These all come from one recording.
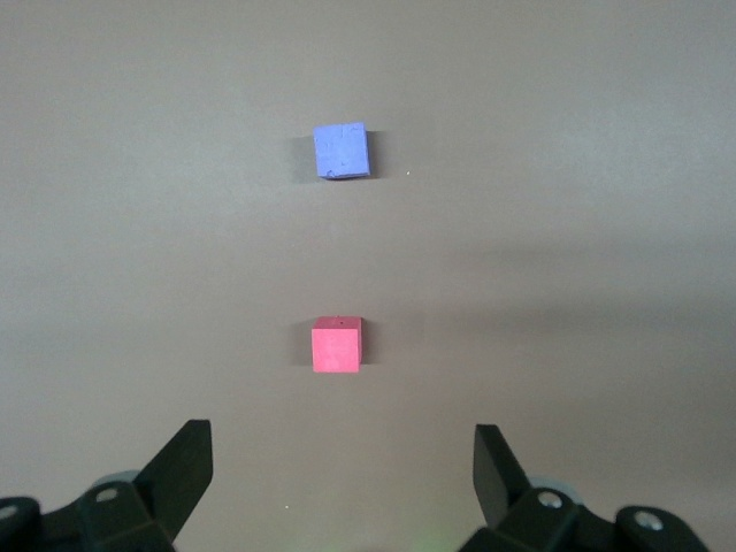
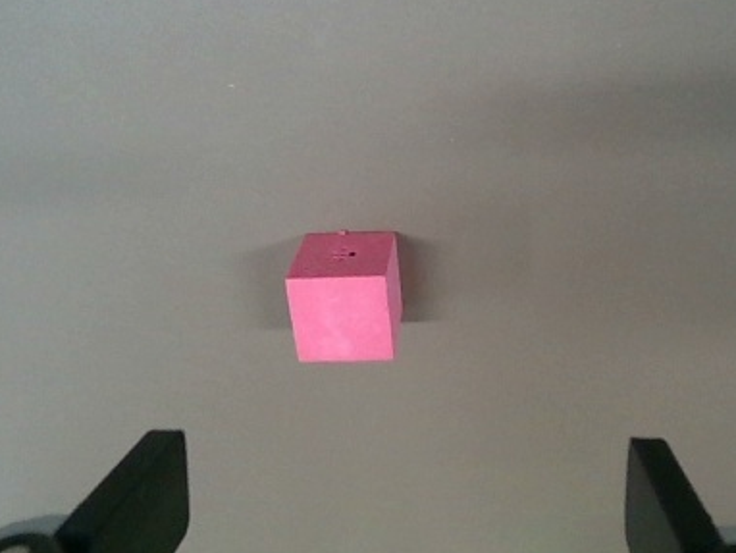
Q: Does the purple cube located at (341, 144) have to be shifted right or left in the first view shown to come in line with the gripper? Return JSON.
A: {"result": "right"}
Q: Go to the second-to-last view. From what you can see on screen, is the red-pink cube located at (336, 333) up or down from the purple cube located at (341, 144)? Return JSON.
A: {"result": "down"}
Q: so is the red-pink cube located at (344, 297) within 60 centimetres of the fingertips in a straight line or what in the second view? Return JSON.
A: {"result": true}
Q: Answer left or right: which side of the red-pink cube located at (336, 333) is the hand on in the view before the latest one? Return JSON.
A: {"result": "right"}
